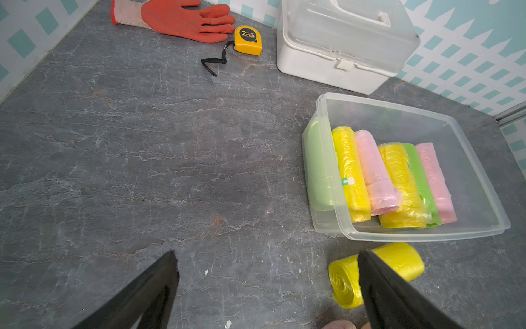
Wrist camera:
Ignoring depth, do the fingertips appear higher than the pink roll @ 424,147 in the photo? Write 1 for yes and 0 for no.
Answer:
0.
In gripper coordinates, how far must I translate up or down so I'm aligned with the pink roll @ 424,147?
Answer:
Down by 5.7 cm.
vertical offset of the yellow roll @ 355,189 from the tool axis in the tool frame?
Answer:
Down by 7.5 cm.
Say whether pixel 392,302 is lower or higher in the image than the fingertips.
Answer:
Lower.
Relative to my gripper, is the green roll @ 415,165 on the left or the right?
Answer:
Right.
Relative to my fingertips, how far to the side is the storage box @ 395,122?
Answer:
Right by 24.2 cm.
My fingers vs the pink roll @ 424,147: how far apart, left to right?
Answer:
Right by 31.7 cm.
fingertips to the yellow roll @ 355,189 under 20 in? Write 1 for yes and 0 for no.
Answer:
1
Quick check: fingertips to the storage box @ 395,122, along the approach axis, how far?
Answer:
27.1 cm.
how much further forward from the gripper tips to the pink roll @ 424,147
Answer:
27.3 cm.
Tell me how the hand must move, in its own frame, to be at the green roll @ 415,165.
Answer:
Right by 27.3 cm / down by 7.2 cm / forward by 23.2 cm.
